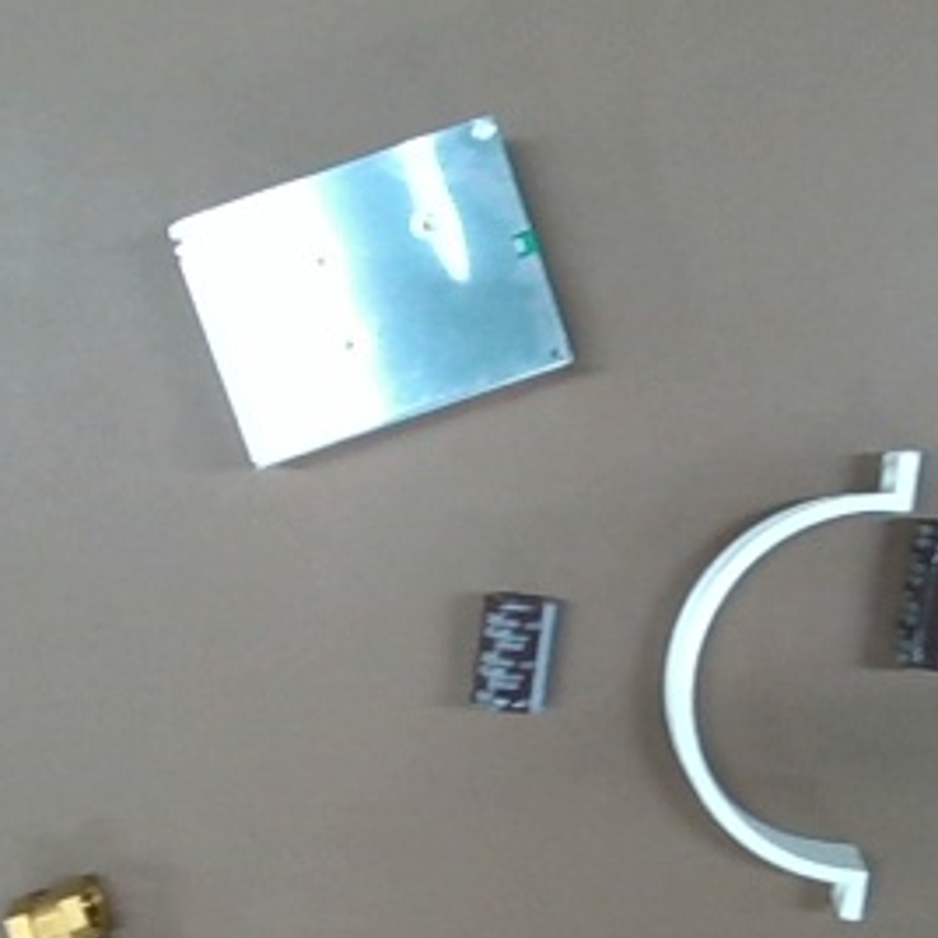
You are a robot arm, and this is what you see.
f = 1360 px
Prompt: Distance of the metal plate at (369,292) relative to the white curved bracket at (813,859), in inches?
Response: 11.7 in

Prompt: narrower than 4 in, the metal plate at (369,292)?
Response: no

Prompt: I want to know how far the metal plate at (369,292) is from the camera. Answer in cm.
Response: 52.1 cm

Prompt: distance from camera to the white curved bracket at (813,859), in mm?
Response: 573 mm

